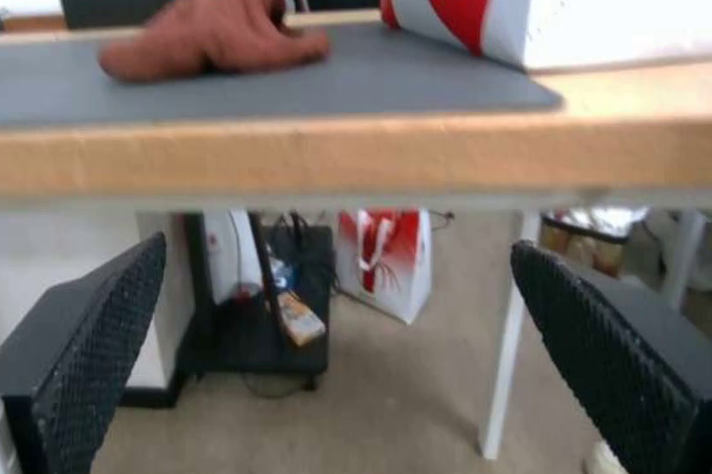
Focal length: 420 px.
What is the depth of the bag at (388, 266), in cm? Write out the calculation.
Actual size ≈ 33.5 cm
Edges: (336, 266), (431, 266)
Size in the image = 431 - 336 = 95 px
Distance = focal length × actual size / size in the image = 420 × 33.5 / 95 = 148.1 cm
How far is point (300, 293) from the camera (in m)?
1.417
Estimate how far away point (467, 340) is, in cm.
133.0
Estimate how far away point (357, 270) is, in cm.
150.0
